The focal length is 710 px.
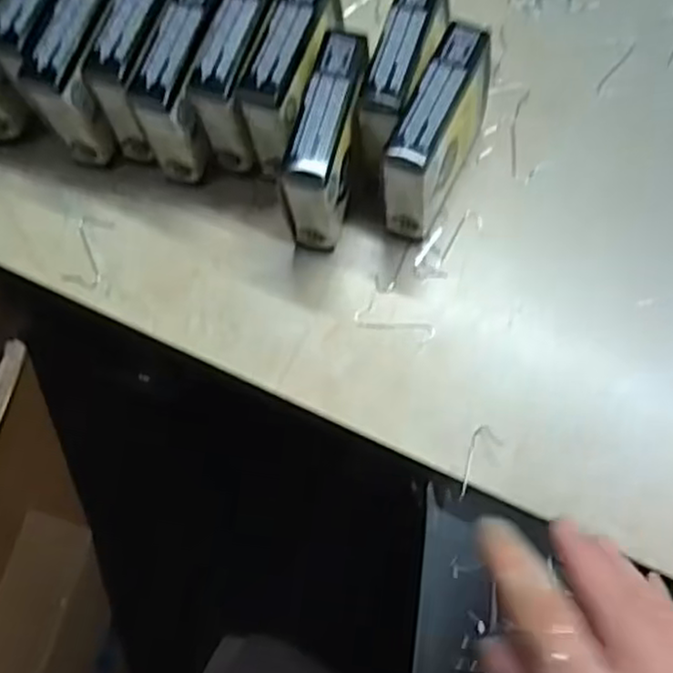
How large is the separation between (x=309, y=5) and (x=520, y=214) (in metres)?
0.13

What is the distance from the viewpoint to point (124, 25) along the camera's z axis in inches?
12.89

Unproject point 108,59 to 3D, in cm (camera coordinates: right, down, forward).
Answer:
(-9.3, -11.3, 32.1)

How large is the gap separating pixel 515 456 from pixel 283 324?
120 mm

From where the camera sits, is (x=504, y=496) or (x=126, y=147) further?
(x=126, y=147)

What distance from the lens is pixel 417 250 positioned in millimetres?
340

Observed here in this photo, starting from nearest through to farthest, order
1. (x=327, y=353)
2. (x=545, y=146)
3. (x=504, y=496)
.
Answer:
(x=504, y=496) < (x=327, y=353) < (x=545, y=146)

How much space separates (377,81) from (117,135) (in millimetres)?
126

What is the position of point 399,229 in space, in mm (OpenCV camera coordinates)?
(30, -47, 336)

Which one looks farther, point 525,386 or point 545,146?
point 545,146

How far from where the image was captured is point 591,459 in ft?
0.97

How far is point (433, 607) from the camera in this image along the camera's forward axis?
32.3 cm

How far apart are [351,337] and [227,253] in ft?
0.23

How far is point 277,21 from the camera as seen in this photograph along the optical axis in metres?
0.32

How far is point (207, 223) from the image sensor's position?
0.35m

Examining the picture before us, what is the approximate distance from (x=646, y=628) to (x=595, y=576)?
0.03m

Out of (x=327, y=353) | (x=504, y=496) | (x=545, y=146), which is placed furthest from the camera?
(x=545, y=146)

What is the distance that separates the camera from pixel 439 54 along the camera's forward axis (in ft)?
1.02

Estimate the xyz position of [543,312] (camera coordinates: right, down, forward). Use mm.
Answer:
(95, -10, 325)

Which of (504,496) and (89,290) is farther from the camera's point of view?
(89,290)

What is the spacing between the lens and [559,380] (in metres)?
0.31

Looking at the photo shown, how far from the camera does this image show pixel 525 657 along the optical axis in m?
0.22

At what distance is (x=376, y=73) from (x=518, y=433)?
0.528 ft
